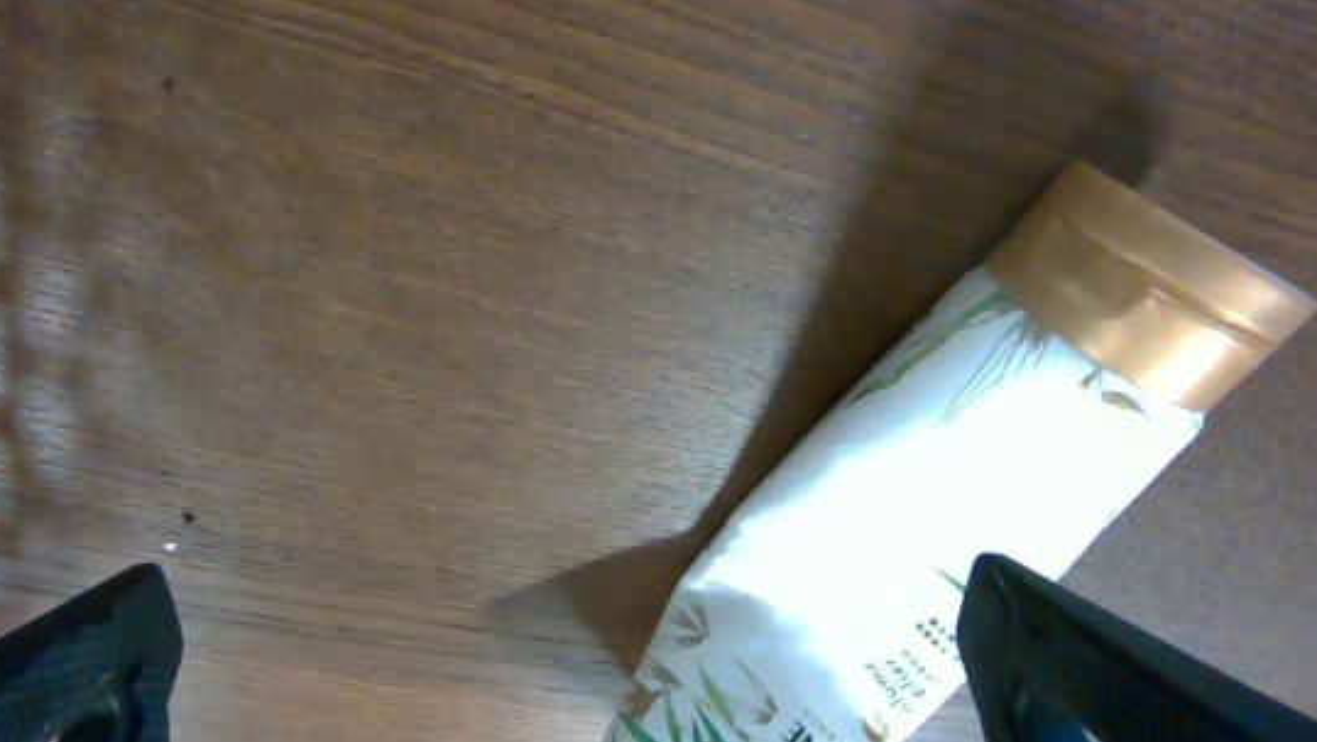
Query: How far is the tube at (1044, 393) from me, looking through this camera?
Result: 0.146 m
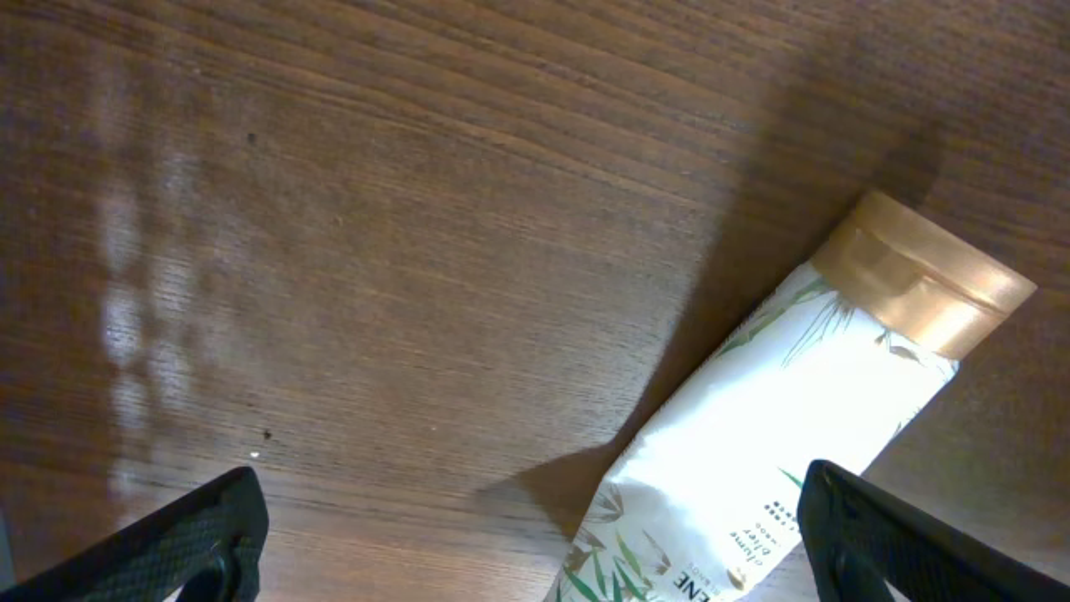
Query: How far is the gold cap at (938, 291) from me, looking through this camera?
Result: 0.135 m
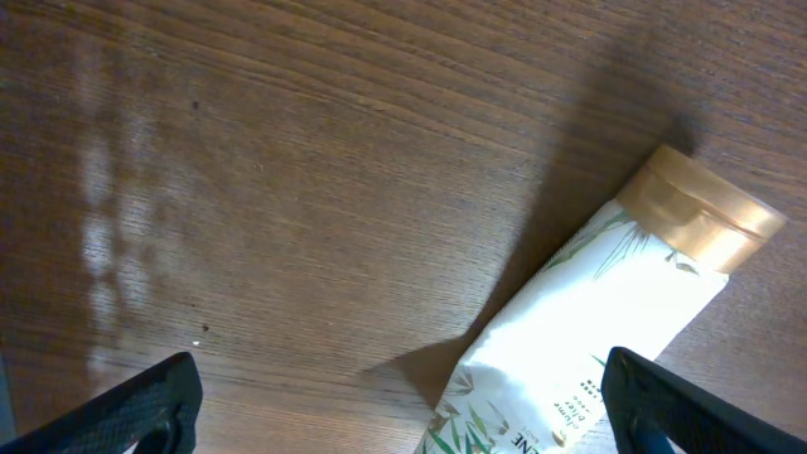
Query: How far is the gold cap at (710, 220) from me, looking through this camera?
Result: 0.134 m
